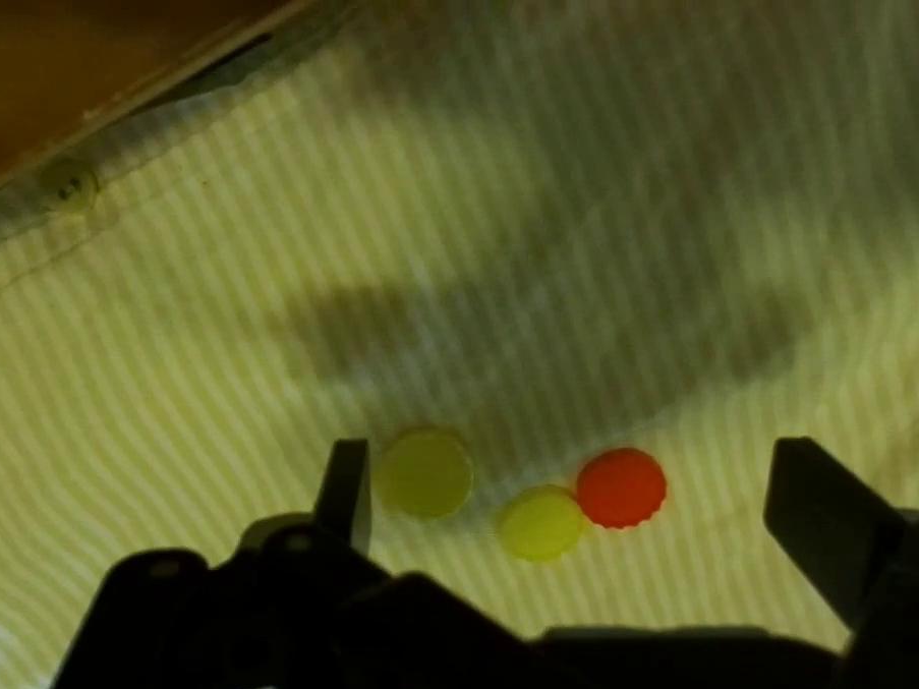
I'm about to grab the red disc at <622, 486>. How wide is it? About 0.032 m, judging by the image.
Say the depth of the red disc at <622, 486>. Roughly 0.266 m.
